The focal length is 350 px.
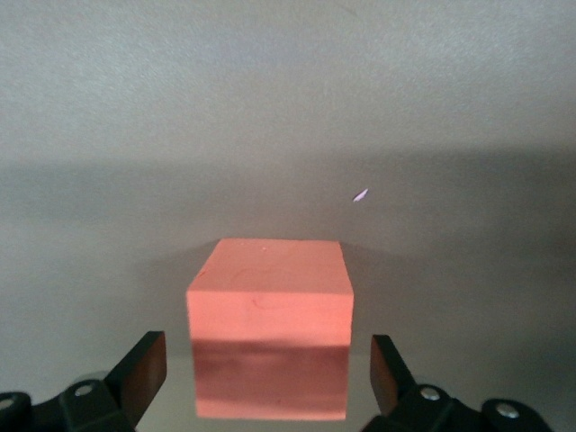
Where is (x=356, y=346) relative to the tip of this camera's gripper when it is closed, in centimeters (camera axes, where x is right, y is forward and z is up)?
(4.8, 3.4, -1.0)

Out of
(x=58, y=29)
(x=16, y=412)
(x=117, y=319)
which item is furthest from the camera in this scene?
(x=117, y=319)

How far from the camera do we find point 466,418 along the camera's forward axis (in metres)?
0.100

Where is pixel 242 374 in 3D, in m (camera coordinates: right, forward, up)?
(-0.019, 0.134, -0.060)

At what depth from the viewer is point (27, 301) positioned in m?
0.197

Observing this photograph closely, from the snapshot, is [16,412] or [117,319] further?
[117,319]

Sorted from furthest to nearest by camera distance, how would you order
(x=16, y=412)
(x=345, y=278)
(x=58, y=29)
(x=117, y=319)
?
(x=117, y=319)
(x=58, y=29)
(x=345, y=278)
(x=16, y=412)

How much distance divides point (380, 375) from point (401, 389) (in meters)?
0.022

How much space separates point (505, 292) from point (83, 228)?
228mm

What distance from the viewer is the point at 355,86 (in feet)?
0.526

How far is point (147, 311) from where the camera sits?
0.197 metres

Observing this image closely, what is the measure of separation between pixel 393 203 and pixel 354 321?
6.9cm

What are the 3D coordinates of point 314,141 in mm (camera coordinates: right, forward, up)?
(11, 168, 38)

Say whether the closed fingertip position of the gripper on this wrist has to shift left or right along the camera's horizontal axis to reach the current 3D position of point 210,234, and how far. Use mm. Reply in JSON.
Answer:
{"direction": "left", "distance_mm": 32}

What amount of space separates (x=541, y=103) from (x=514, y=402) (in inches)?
5.25

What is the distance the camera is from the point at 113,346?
0.204 metres

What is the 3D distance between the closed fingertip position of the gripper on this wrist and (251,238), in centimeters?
5.7

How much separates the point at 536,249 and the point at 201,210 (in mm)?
175

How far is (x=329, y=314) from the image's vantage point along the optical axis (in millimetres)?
126

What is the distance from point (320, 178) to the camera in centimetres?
17.3

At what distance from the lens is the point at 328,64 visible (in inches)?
6.22

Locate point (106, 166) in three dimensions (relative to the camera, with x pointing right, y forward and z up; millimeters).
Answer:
(-93, 174, 27)

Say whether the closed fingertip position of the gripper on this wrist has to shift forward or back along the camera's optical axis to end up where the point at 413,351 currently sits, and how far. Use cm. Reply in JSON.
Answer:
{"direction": "forward", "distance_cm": 3.4}

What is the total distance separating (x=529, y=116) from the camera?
0.161 metres

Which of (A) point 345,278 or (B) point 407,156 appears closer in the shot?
(A) point 345,278

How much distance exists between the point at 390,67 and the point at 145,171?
0.418ft

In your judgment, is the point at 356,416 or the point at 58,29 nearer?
the point at 58,29
